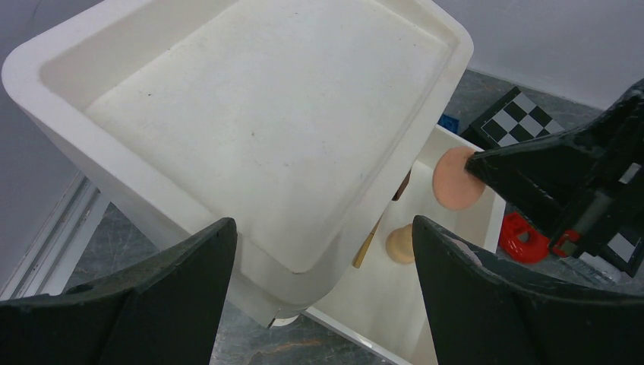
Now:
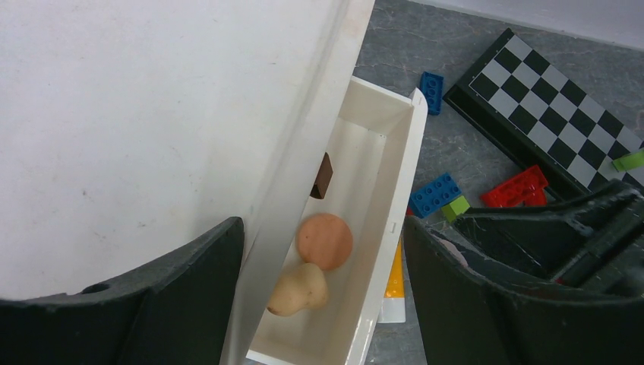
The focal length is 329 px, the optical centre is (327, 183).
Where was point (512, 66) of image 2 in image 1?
[519, 117]
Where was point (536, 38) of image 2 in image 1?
[540, 99]
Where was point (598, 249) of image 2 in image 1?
moved
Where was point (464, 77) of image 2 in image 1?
[476, 122]
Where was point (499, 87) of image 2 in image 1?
[507, 132]
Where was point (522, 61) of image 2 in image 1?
[528, 113]
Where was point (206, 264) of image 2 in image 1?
on the gripper
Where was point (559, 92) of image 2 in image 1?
hidden
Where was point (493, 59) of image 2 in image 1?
[502, 109]
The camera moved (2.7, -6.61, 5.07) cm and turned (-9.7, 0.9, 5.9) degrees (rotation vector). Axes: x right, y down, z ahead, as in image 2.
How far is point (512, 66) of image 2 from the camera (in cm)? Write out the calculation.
Match in image 1: (519, 117)
Lens distortion: small
Corrected for the turn = (519, 117) rotated by (9.7, -0.9, -5.9) degrees = (511, 37)
Disparity in y = 37 - 66 = -29 px
Pixels from centre = 37 - 183 = -146 px
Depth = (focal length * move down - pixels from centre * move ahead) / disparity = (329 * (-6.61) - (-146) * 5.07) / (-29) = (-2174.69 - (-740.22)) / (-29) = -1434.47 / (-29) = 49.5 cm
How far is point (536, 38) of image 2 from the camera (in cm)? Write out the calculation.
Match in image 1: (540, 99)
Lens distortion: small
Corrected for the turn = (540, 99) rotated by (9.7, -0.9, -5.9) degrees = (533, 15)
Disparity in y = 15 - 38 = -23 px
Pixels from centre = 15 - 183 = -168 px
Depth = (focal length * move down - pixels from centre * move ahead) / disparity = (329 * (-6.61) - (-168) * 5.07) / (-23) = (-2174.69 - (-851.76)) / (-23) = -1322.93 / (-23) = 57.5 cm
